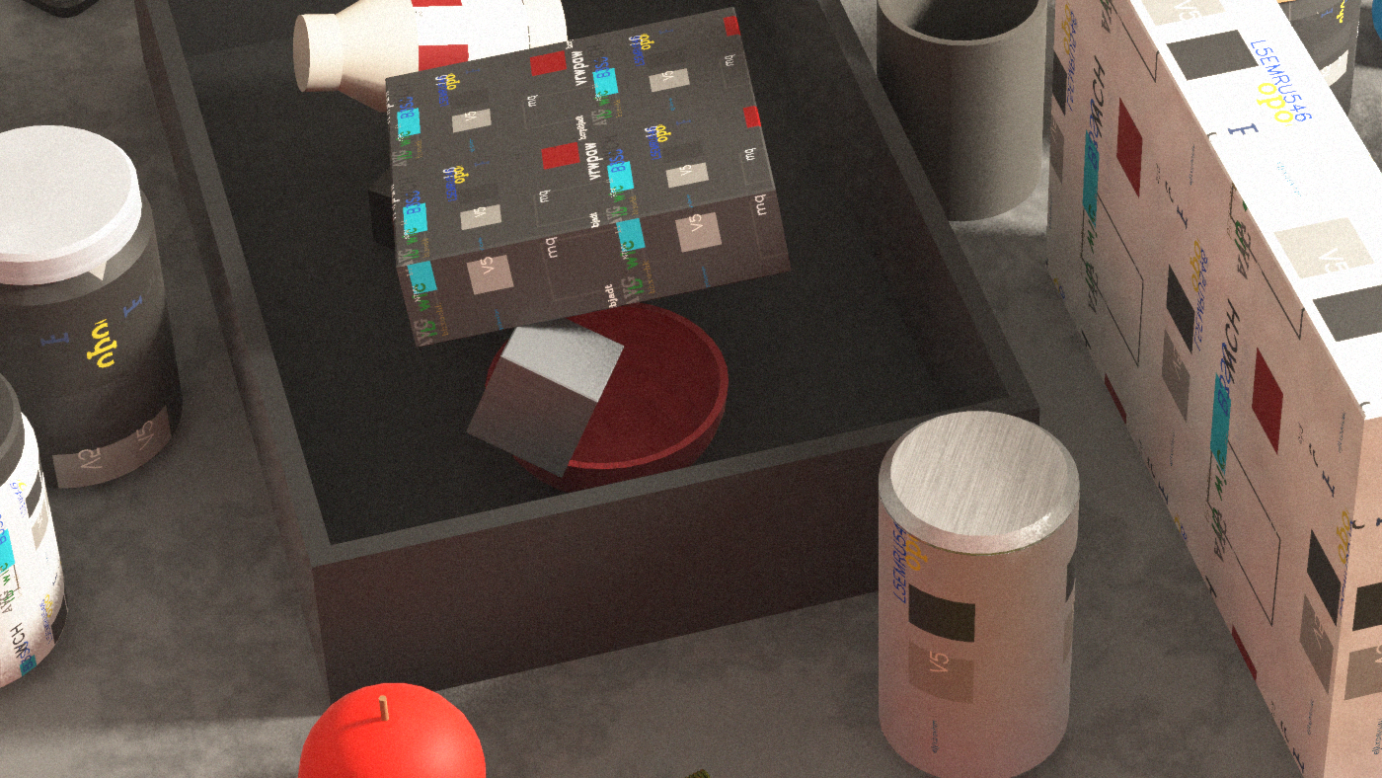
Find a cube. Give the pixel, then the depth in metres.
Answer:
(545, 392), 1.449 metres

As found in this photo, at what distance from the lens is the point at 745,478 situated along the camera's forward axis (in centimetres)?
142.2

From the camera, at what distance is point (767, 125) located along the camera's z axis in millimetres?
1663

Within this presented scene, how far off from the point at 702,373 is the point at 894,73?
151 millimetres

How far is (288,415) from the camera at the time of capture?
144.7 centimetres

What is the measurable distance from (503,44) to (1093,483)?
0.29 m

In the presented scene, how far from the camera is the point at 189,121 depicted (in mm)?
1564

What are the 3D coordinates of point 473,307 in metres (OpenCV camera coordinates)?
(-0.077, -0.029, 1.455)

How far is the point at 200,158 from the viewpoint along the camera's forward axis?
1.55 meters

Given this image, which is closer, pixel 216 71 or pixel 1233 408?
pixel 1233 408

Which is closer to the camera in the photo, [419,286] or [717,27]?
[419,286]

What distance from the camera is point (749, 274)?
57.41 inches

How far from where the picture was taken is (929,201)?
1518 mm

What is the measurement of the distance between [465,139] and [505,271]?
3.32 inches

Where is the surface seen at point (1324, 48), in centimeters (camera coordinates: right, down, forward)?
(24.6, -13.2, 160.1)

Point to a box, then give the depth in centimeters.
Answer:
(579, 178), 147.3 centimeters

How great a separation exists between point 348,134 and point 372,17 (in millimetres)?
89

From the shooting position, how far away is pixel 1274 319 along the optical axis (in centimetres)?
133.6

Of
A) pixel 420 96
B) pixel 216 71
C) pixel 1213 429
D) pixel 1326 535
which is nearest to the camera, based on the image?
pixel 1326 535
